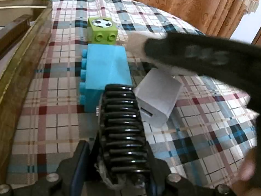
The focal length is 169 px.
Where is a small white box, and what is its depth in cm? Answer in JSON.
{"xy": [157, 96], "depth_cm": 14.5}
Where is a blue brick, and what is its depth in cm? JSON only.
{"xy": [106, 69], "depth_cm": 14.2}
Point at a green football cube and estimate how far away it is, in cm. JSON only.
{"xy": [103, 31], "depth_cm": 18.6}
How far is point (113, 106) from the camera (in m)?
0.11
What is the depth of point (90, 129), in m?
0.14
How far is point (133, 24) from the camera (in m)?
0.27
